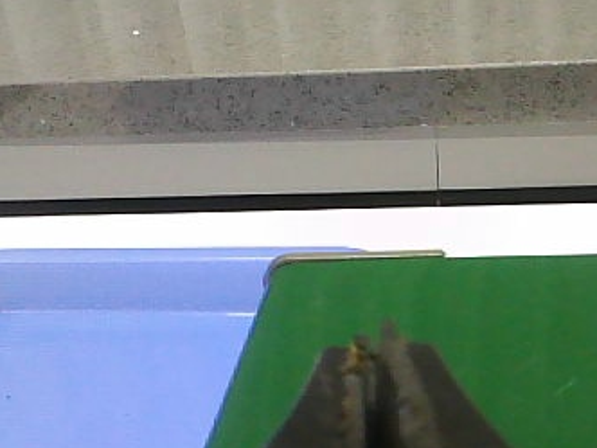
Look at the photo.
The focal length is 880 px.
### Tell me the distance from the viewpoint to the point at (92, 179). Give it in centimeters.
60.2 cm

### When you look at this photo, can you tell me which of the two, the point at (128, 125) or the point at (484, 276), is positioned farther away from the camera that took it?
The point at (128, 125)

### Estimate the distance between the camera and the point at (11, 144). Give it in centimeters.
59.6 cm

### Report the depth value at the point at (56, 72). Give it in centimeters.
58.6 cm

